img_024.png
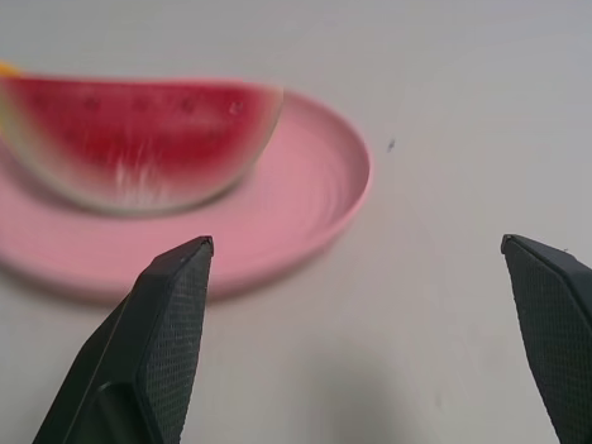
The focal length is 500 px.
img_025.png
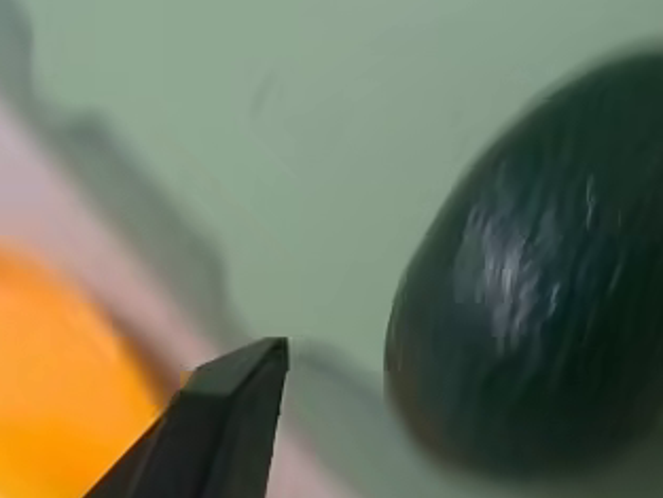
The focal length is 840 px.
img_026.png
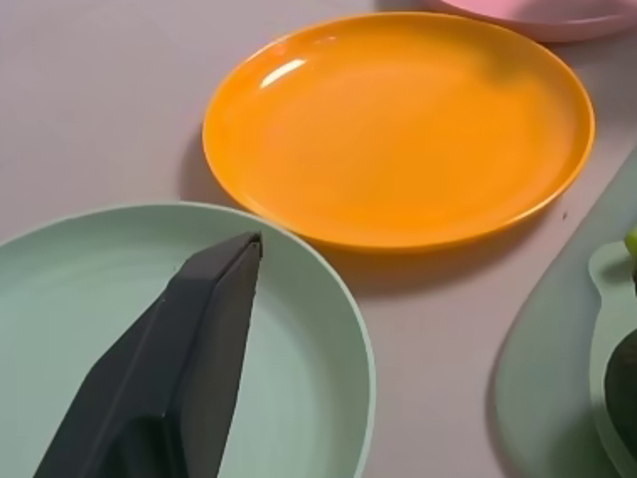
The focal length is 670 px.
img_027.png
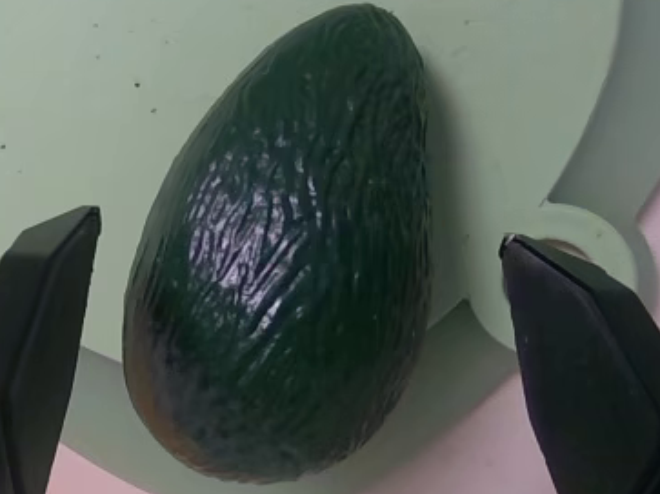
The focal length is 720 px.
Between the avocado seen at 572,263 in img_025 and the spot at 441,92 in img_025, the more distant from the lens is the spot at 441,92 in img_025.
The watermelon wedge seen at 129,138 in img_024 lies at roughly 227 millimeters from the camera.
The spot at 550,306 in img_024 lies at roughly 100 millimeters from the camera.
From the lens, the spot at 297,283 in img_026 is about 276 millimeters away.
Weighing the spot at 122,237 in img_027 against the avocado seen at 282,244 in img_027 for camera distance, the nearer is the avocado seen at 282,244 in img_027.
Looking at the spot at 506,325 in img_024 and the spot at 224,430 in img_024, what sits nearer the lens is the spot at 224,430 in img_024.
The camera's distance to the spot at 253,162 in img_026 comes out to 355 millimeters.
